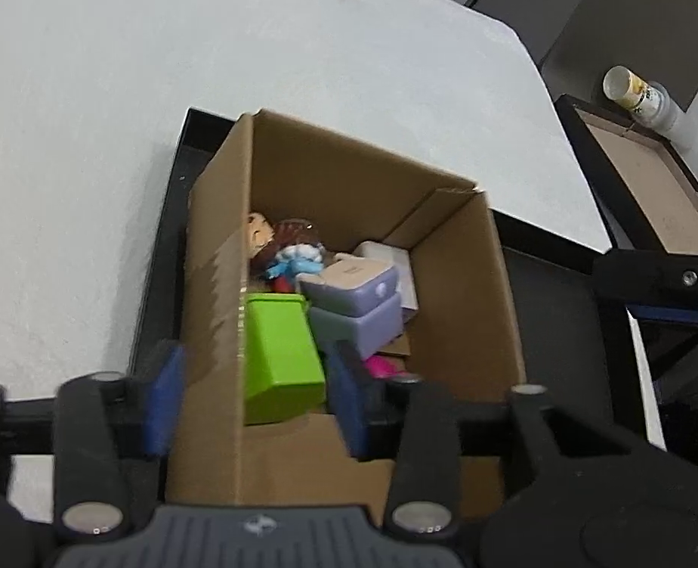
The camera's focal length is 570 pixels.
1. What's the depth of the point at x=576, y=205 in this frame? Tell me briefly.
The camera is 59.9cm from the point at x=576, y=205.
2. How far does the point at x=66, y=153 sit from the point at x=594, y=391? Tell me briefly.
Just about 46.1cm.
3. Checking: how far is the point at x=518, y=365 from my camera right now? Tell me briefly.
About 28.5cm.
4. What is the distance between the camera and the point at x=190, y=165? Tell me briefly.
Somewhere near 34.8cm.
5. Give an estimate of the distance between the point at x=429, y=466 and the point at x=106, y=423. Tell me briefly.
It's about 5.0cm.
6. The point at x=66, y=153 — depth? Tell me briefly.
I'd estimate 32.0cm.
